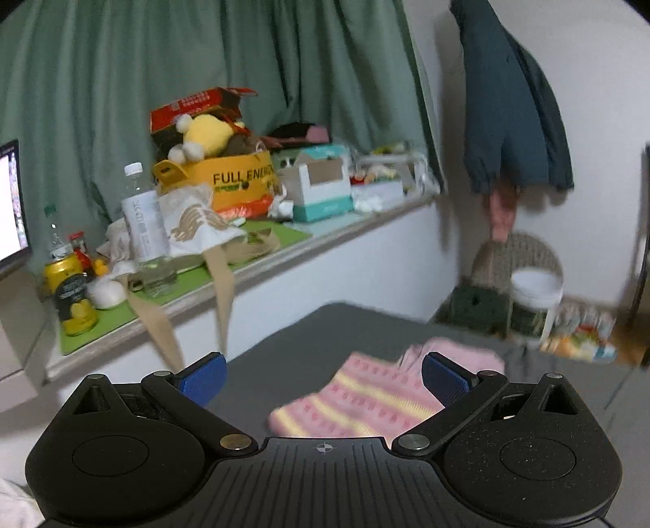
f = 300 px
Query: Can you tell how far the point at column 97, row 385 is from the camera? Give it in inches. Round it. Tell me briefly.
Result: Roughly 3 in from the viewpoint.
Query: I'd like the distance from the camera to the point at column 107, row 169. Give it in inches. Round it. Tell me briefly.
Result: It's 30 in away.
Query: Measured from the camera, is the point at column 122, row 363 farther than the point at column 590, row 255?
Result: no
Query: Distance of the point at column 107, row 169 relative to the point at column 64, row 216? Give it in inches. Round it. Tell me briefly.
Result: Close to 8 in.
